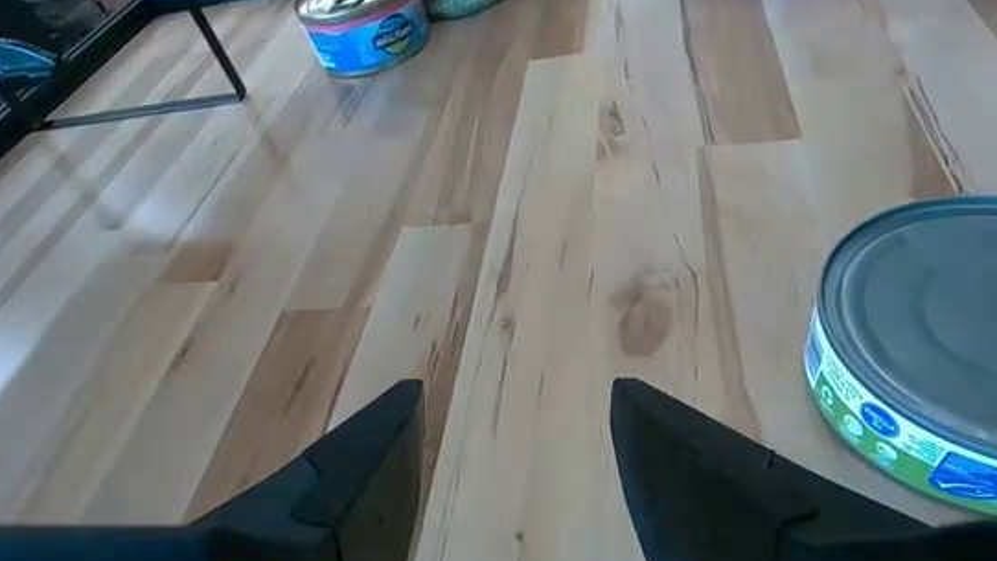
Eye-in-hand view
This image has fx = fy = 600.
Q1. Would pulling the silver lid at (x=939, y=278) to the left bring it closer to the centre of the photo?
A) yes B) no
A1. A)

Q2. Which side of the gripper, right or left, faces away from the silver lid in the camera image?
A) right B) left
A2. B)

